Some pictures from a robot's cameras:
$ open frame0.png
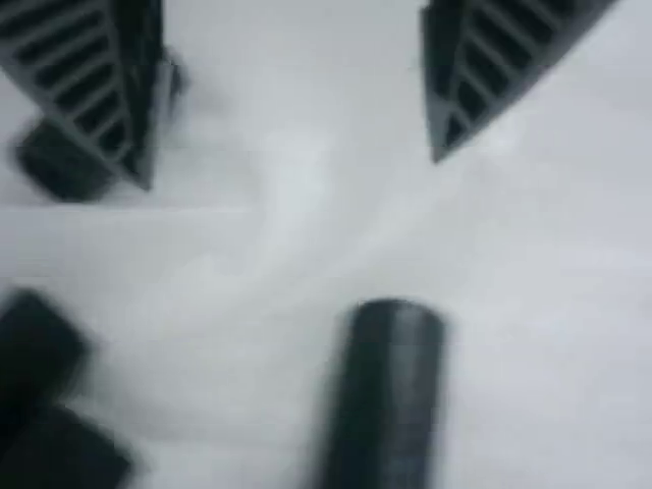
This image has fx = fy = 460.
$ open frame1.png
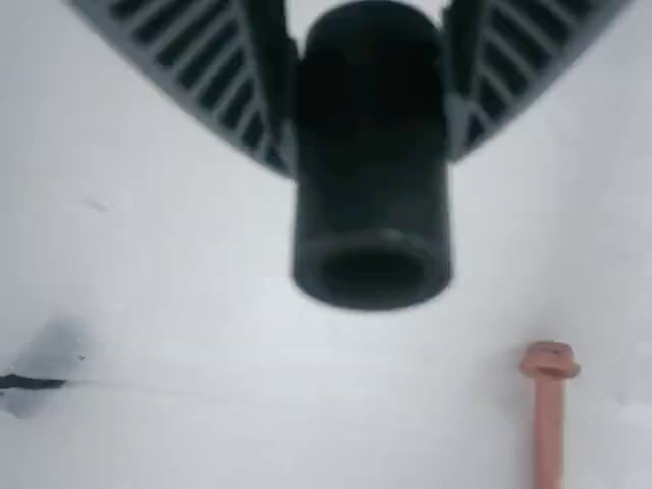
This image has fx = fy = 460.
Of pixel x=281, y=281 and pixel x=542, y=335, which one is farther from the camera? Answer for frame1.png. Pixel x=281, y=281
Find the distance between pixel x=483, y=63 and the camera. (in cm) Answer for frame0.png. Roughly 7.2 centimetres
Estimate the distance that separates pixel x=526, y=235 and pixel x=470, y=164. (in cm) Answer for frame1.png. Roughly 5.9 centimetres
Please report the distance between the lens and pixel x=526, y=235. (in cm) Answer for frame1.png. Roughly 29.7 centimetres
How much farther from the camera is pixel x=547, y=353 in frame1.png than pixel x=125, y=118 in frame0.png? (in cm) 19.0 centimetres
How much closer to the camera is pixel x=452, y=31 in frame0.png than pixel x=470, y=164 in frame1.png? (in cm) 23.7 centimetres
